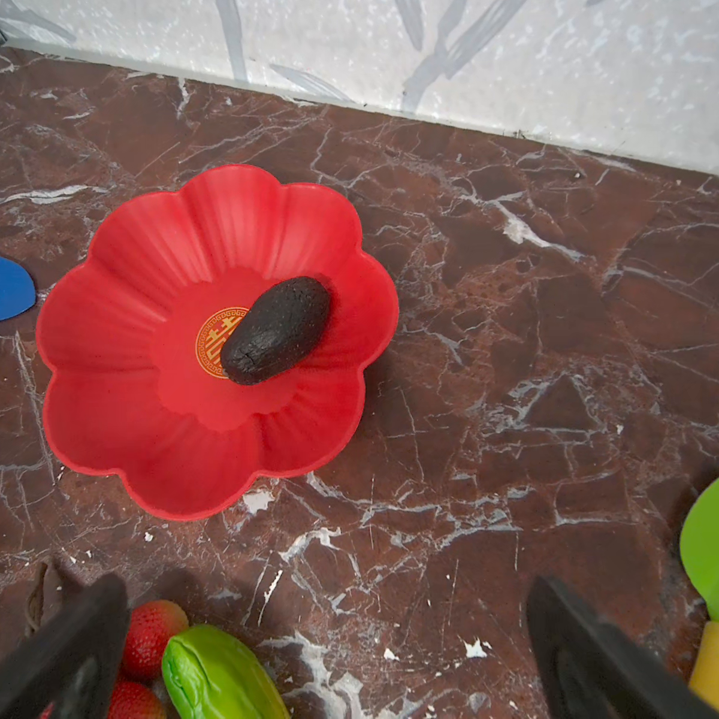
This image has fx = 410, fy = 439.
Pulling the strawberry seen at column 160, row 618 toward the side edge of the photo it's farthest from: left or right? right
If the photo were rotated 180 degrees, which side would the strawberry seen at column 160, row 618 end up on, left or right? right
